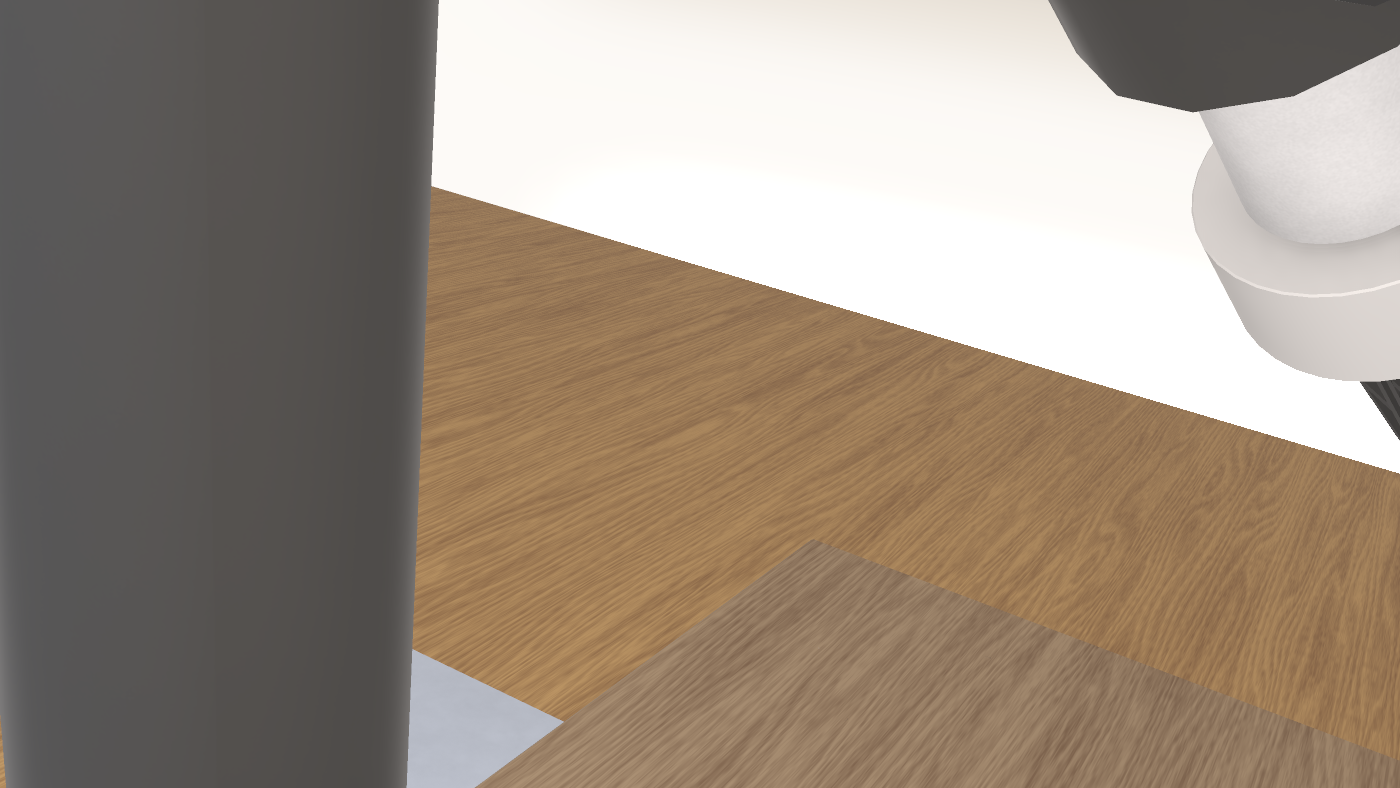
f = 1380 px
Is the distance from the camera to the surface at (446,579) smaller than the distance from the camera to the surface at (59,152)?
No.

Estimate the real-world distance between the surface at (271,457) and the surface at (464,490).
2.71 m.

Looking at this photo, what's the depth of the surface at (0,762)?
1.85 m.

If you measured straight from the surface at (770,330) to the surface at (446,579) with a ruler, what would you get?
2.08 m.

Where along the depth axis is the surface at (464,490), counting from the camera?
2.90 m.

